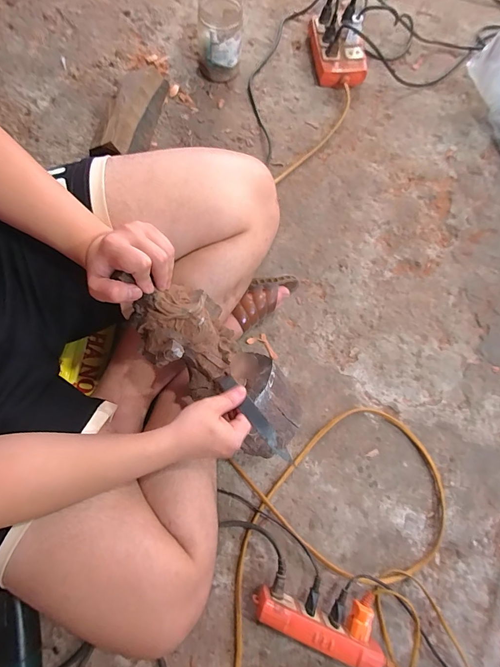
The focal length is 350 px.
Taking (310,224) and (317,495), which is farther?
(310,224)

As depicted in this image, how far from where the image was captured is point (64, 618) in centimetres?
34.5

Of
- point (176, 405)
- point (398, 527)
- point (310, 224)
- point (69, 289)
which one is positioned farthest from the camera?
point (310, 224)

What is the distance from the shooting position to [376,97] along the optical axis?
0.861m

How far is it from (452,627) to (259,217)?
70.2cm

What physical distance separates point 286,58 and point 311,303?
586 millimetres

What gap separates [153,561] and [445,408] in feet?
1.838

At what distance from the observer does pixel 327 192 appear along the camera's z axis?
0.782 meters

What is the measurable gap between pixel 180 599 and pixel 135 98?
0.857 metres

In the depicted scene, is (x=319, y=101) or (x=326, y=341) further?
(x=319, y=101)

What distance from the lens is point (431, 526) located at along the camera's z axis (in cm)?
57.8

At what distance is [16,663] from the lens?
16.27 inches

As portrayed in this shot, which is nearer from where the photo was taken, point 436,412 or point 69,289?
point 69,289

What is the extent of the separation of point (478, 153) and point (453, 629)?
921mm

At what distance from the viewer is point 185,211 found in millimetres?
450

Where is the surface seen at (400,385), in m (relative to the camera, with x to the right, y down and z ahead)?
(0.279, 0.104, 0.665)

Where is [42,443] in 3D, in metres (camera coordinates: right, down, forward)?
(-0.227, 0.121, 0.351)

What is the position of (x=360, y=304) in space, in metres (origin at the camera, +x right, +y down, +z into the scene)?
(0.215, -0.051, 0.713)

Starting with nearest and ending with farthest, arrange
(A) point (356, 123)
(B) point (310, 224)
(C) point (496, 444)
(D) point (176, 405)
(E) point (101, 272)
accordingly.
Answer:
(E) point (101, 272)
(D) point (176, 405)
(C) point (496, 444)
(B) point (310, 224)
(A) point (356, 123)

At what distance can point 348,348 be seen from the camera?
0.685 m

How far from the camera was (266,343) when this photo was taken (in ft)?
2.187

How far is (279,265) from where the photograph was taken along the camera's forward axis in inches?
28.49

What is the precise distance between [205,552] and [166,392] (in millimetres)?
231
